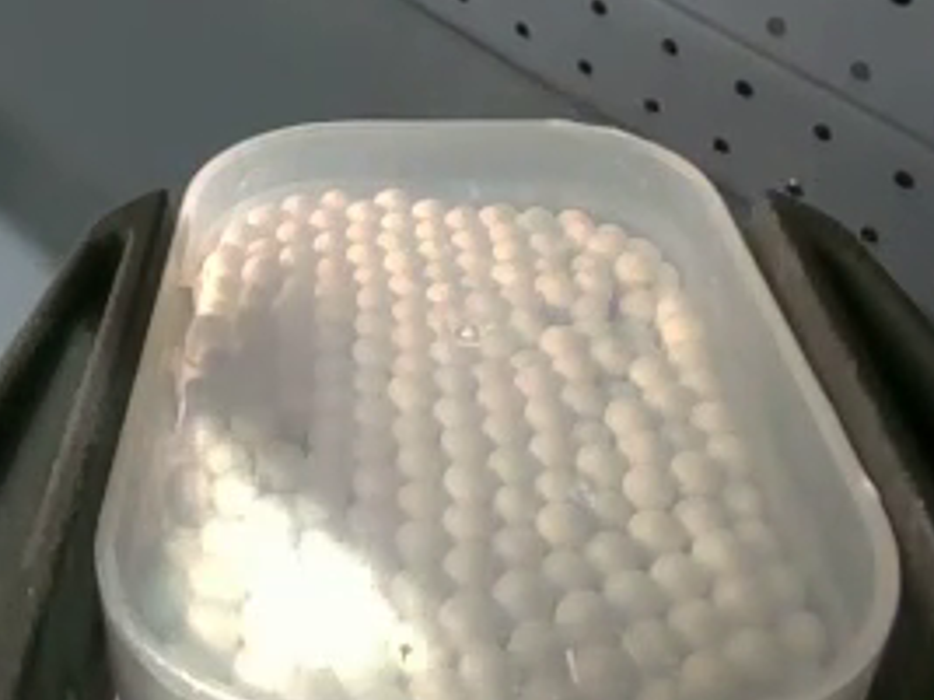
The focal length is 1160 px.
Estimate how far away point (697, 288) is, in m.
0.128
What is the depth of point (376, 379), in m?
0.116
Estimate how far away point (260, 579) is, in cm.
9.7
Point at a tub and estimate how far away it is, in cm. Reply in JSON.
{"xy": [473, 488], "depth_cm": 10.6}
